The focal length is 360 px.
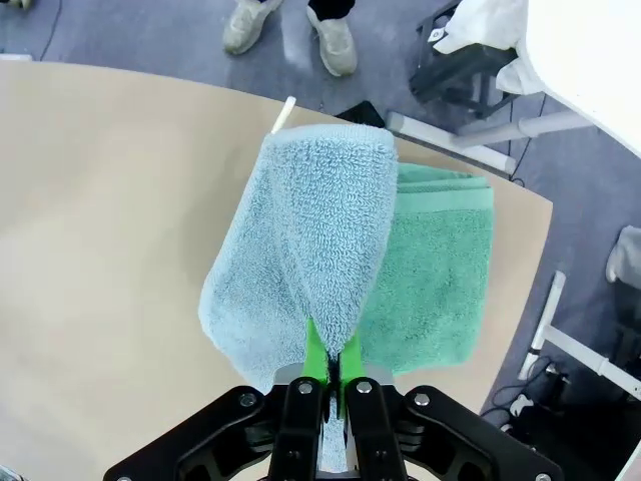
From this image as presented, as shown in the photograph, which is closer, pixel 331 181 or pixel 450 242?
pixel 331 181

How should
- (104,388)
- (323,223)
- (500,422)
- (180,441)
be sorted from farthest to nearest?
(500,422)
(104,388)
(323,223)
(180,441)

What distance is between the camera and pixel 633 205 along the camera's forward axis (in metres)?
1.316

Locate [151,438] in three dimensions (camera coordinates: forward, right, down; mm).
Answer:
(346, -197, 219)

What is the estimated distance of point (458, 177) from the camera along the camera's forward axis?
317mm

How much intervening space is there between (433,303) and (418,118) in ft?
3.296

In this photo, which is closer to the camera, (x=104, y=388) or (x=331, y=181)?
(x=331, y=181)

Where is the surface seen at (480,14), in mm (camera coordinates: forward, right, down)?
(720, 396, -587)

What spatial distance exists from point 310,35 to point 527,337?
1457 millimetres

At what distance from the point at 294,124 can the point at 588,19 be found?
1.380 ft

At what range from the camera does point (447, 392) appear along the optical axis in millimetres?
367

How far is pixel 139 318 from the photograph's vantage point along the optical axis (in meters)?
0.324

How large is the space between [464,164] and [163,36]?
1.186 m

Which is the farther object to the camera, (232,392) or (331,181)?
(331,181)

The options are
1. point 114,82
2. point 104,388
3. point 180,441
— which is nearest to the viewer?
point 180,441

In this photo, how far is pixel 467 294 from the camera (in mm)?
316

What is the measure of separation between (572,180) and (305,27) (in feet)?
3.995

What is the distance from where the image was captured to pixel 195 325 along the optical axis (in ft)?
1.081

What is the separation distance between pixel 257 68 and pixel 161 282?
0.990 meters

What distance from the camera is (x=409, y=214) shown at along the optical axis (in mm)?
303

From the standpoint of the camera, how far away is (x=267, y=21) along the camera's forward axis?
106.2cm

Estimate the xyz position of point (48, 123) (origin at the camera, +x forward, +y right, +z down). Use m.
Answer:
(0.284, -0.284, -0.129)

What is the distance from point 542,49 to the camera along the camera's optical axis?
324mm
